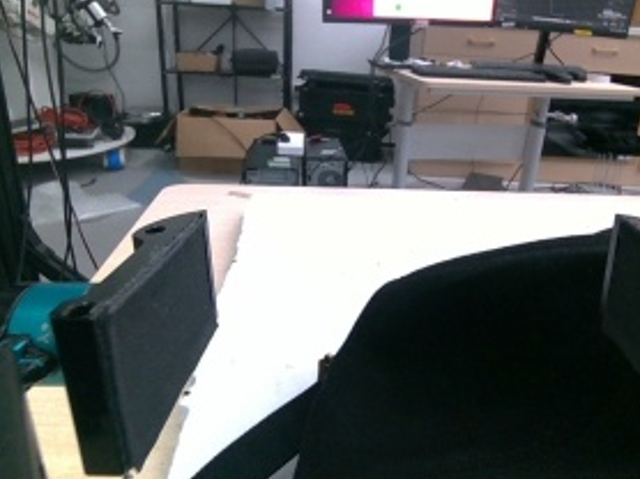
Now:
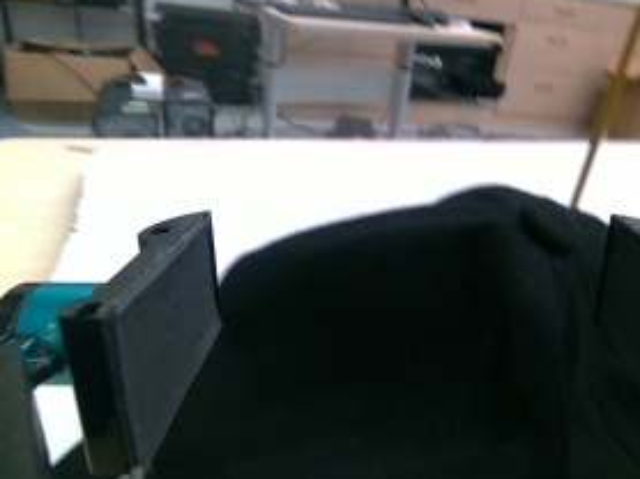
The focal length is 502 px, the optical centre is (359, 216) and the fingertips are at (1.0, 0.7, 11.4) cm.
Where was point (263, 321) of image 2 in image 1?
[409, 341]
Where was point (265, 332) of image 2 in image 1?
[411, 352]
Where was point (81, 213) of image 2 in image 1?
[240, 246]
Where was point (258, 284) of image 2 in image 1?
[403, 307]
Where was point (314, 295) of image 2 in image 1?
[458, 319]
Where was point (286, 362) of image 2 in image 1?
[430, 382]
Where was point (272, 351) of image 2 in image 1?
[417, 370]
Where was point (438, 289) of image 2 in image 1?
[586, 319]
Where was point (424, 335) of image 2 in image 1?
[572, 365]
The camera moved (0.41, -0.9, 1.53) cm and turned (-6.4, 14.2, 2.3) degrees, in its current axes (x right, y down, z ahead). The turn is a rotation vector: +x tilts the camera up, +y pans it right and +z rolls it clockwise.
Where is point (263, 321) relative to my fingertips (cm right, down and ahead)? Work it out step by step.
Match in image 1: (409, 341)
Lens distortion: small
With the camera's turn undone = (409, 341) rotated by (6.4, -14.2, -2.3) degrees = (288, 283)
Shift in y = 283 - 321 = -38 px
Pixels from centre = 283 - 216 = 67 px
Depth = (focal length * move down - pixels from centre * move ahead) / shift = (502 * (-0.9) - 67 * 1.53) / (-38) = (-451.8 - 102.51) / (-38) = -554.31 / (-38) = 14.6 cm
Right of the camera = (x - centre x) * depth / focal length = (263 - 359) * 14.6 / 502 = -2.8 cm
Down from the camera = (y - centre y) * depth / focal length = (321 - 216) * 14.6 / 502 = 3.1 cm
Offset = (right, down, depth) - fingertips = (-2.8, 3.1, 14.6) - (1.0, 0.7, 11.4) = (-3.8, 2.4, 3.2) cm
Is that point where the fingertips would close? no
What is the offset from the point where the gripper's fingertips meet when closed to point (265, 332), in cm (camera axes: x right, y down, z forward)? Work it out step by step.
Match in image 1: (411, 352)
Lens distortion: small
With the camera's turn undone = (411, 352) rotated by (6.4, -14.2, -2.3) degrees = (290, 294)
Shift in y = 294 - 332 = -38 px
Pixels from centre = 294 - 216 = 78 px
Depth = (focal length * move down - pixels from centre * move ahead) / shift = (502 * (-0.9) - 78 * 1.53) / (-38) = (-451.8 - 119.34) / (-38) = -571.14 / (-38) = 15.0 cm
Right of the camera = (x - centre x) * depth / focal length = (265 - 359) * 15.0 / 502 = -2.8 cm
Down from the camera = (y - centre y) * depth / focal length = (332 - 216) * 15.0 / 502 = 3.5 cm
Offset = (right, down, depth) - fingertips = (-2.8, 3.5, 15.0) - (1.0, 0.7, 11.4) = (-3.8, 2.8, 3.6) cm
Is that point where the fingertips would close? no
